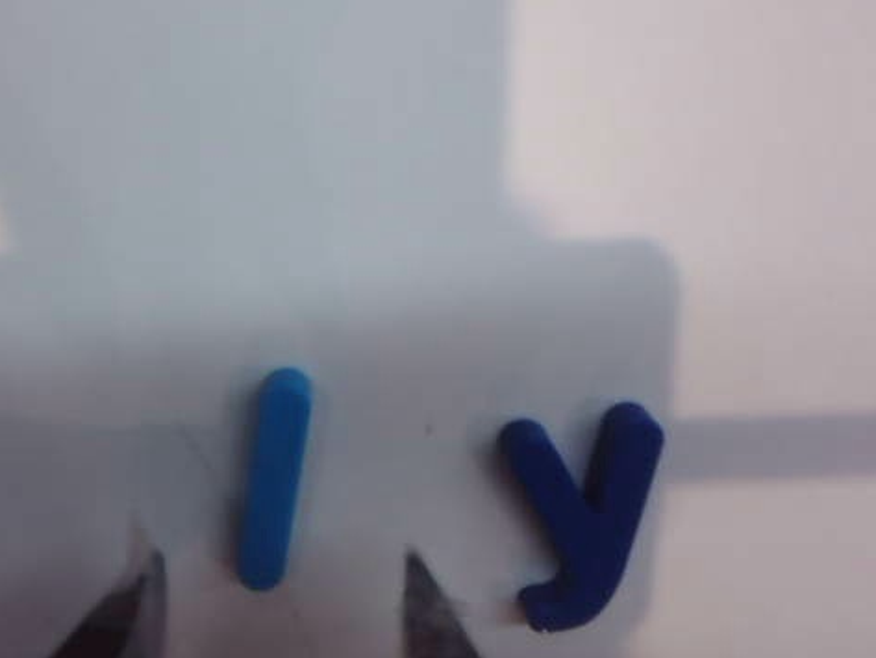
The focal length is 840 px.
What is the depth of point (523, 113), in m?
0.12
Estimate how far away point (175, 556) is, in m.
0.13
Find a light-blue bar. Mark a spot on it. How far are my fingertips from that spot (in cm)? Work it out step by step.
Where the fingertips would meet: at (280, 572), depth ≈ 9.6 cm
Light-blue bar: at (271, 479), depth ≈ 12.1 cm
Ahead = object depth - fingertip depth = 12.1 - 9.6 = 2.5 cm
Right of the fingertips ≈ -0.4 cm
Down from the fingertips ≈ -0.3 cm
Distance = sqrt(ahead^2 + right^2 + down^2) = sqrt(2.5^2 + (-0.4)^2 + (-0.3)^2) = 2.5 cm
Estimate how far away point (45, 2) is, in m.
0.11
